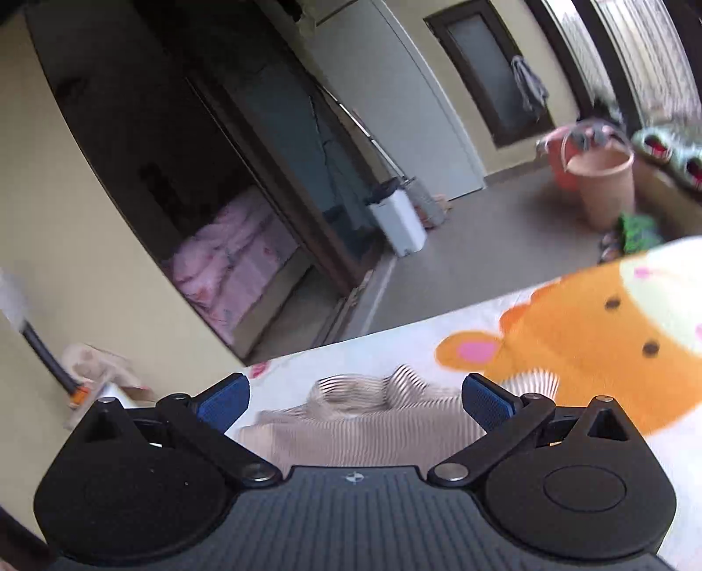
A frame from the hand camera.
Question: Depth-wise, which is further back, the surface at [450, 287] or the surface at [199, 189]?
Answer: surface at [199, 189]

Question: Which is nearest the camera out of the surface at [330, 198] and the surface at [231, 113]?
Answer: surface at [231, 113]

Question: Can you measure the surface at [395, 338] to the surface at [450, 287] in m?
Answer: 1.09

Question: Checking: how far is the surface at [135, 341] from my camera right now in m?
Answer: 0.68

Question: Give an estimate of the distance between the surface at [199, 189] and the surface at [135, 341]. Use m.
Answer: 1.46

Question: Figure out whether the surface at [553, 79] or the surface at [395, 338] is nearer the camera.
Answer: surface at [395, 338]

